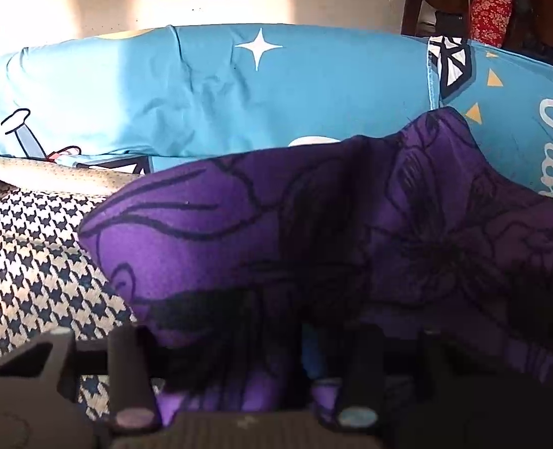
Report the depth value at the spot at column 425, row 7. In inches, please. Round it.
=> ~48 in
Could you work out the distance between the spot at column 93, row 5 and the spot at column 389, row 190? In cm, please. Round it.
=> ~79 cm
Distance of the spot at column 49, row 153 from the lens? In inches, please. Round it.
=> ~17 in
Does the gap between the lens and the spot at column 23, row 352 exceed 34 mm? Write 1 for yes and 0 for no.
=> 1
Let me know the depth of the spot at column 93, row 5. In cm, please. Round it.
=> ~64 cm
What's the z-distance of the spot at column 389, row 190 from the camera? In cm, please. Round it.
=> ~18 cm
